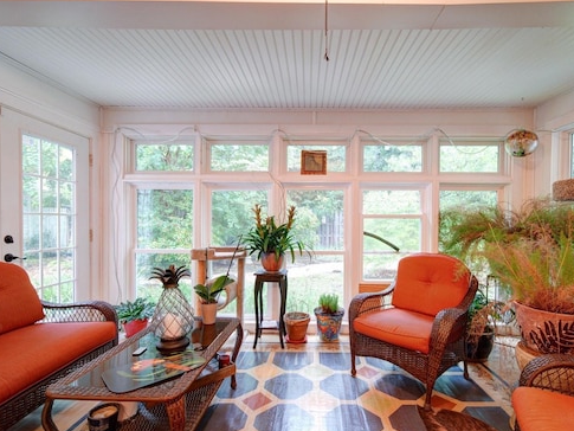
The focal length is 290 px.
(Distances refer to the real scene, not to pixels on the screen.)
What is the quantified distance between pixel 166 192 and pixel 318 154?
179 centimetres

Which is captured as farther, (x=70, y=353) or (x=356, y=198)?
(x=356, y=198)

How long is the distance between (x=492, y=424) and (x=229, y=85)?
3166 mm

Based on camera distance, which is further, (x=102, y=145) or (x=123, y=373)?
(x=102, y=145)

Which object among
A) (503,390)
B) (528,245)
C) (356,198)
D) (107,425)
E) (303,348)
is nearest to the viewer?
(107,425)

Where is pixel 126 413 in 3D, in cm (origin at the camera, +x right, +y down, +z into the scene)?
(-79, 98, 143)

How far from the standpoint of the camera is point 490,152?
308 cm

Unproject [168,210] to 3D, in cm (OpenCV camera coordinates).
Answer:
(-133, -5, 339)

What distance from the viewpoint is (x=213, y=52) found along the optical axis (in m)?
2.20

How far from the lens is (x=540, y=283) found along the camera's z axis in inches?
54.0

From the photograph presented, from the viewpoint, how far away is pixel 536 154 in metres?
2.87

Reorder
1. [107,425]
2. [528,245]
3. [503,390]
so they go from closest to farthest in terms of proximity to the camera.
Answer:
[107,425]
[528,245]
[503,390]

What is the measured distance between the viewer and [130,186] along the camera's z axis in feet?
11.2

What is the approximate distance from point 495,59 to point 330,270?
236 centimetres

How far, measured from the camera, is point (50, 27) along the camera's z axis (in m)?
1.91

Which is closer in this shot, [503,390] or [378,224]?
[503,390]

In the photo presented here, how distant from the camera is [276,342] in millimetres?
2777

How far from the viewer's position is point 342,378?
82.2 inches

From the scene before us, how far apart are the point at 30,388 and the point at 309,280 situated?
7.67 ft

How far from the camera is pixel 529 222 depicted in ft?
7.47

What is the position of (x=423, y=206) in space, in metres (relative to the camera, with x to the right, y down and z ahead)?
(1.55, -0.09, 3.16)

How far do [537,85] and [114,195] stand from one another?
14.1ft

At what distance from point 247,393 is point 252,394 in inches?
1.5
